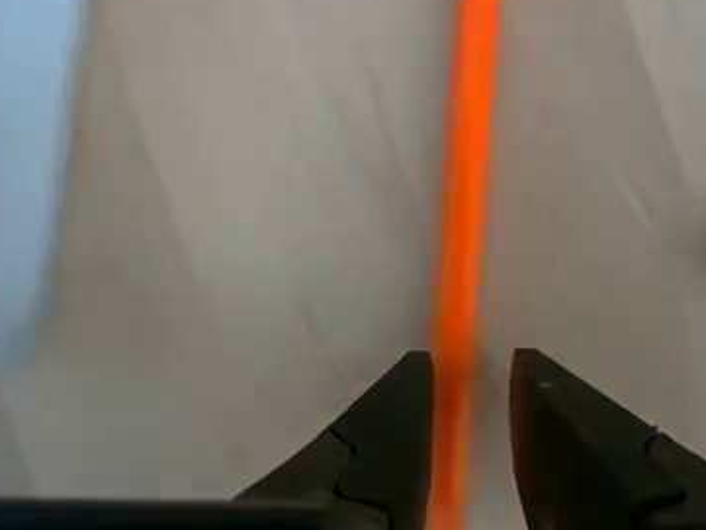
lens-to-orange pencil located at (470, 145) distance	0.114 m
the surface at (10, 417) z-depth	0.140 m
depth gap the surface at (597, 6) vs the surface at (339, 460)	0.042 m
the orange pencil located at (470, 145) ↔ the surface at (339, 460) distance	0.068 m
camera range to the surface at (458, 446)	0.117 m
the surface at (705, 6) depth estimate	0.103 m
